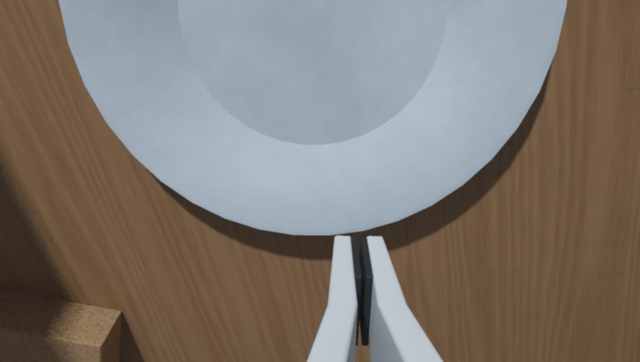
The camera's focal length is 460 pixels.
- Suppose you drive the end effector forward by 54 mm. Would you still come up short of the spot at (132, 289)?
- Yes.
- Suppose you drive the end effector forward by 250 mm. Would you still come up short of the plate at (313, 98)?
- No.
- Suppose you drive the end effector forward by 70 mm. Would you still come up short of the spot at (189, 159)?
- Yes.
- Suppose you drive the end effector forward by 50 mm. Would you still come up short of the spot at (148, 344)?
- Yes.
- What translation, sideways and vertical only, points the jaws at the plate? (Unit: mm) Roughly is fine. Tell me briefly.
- About 13 mm left and 20 mm up.
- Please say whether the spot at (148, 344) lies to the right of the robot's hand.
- No.
